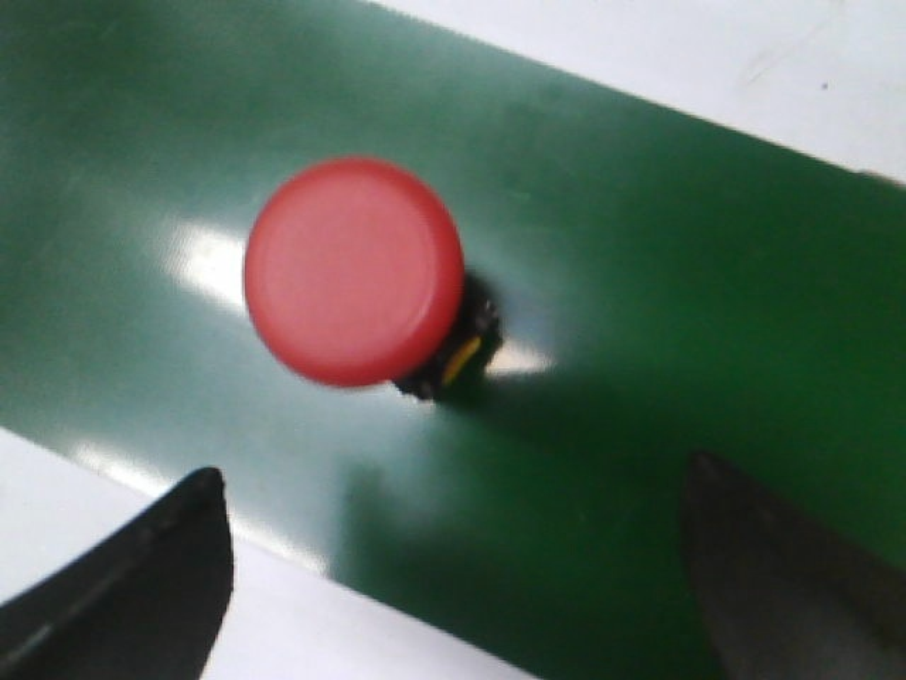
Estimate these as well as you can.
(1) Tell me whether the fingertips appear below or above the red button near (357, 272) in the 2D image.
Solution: Below
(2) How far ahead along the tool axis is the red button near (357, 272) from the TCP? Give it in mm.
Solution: Approx. 15 mm
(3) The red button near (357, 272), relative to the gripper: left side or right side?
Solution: Left
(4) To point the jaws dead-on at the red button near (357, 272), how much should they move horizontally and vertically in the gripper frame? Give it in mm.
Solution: 18 mm to the left, then 38 mm up
